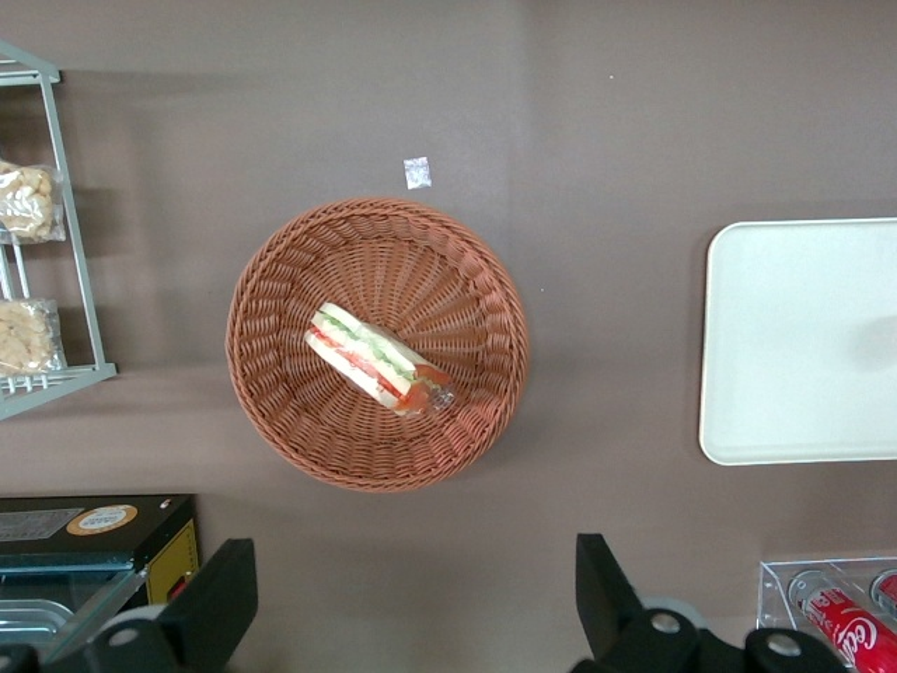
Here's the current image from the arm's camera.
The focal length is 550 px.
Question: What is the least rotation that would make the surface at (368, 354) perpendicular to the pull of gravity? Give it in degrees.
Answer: 41

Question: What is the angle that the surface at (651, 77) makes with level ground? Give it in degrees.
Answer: 0

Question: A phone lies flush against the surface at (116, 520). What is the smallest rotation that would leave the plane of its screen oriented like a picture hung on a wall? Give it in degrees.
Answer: 0

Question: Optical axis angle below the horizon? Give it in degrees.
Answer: 80

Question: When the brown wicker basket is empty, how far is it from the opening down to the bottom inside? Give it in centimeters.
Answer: 4.9

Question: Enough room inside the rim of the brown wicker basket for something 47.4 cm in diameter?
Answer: no

